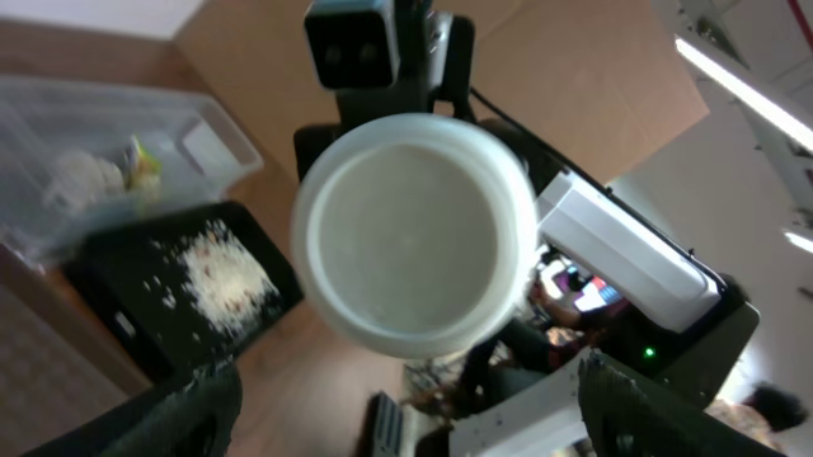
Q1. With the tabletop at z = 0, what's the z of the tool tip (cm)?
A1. ~34.5 centimeters.

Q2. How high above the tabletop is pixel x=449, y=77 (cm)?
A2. ~39.3 centimeters.

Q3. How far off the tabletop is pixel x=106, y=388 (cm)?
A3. ~0.0 centimeters.

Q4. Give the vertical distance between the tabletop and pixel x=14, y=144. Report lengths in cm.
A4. ~2.1 centimeters.

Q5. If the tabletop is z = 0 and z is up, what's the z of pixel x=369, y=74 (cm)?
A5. ~36.2 centimeters.

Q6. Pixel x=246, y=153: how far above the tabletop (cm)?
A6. ~8.5 centimeters.

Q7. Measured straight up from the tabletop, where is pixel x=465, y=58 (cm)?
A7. ~40.9 centimeters.

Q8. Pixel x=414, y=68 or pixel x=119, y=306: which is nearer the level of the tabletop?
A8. Pixel x=119, y=306.

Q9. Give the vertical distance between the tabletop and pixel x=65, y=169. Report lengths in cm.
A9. ~3.6 centimeters.

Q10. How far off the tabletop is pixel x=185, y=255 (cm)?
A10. ~0.0 centimeters.

